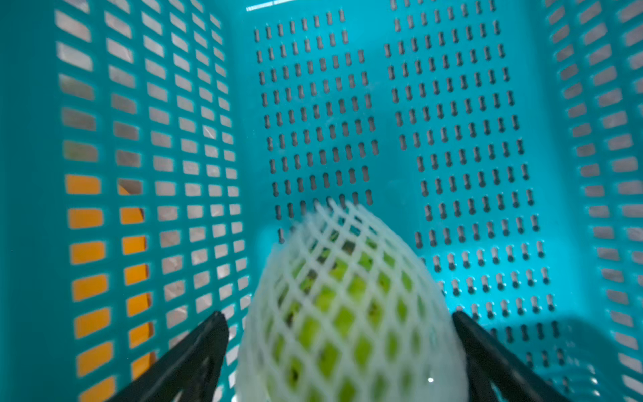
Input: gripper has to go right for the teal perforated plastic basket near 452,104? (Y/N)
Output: Y.
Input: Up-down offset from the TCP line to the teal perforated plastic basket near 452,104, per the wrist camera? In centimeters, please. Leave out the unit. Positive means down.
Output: -7.1
